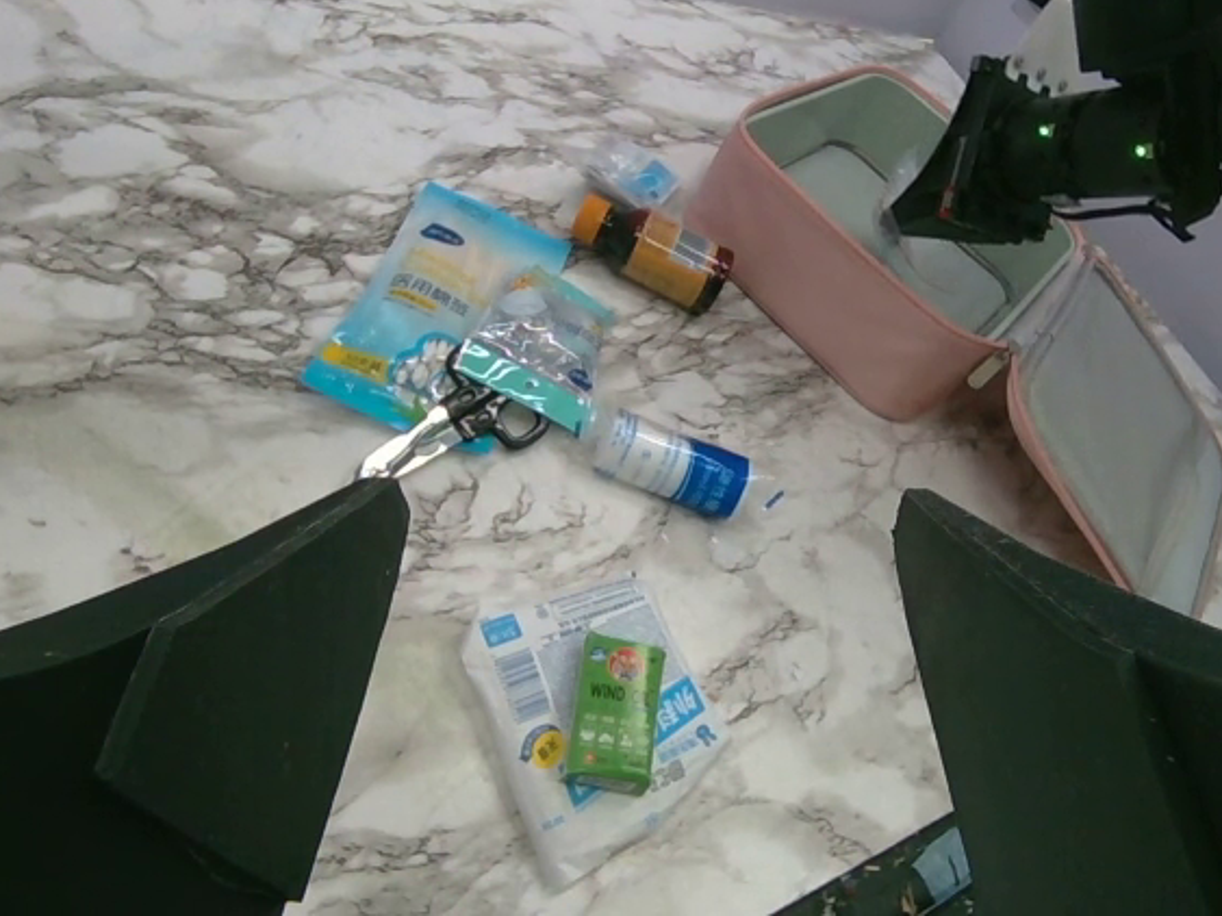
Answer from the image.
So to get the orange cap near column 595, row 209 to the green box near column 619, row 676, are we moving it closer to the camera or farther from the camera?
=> closer
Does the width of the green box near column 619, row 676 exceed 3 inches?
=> no
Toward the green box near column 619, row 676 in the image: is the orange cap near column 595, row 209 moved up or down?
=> down
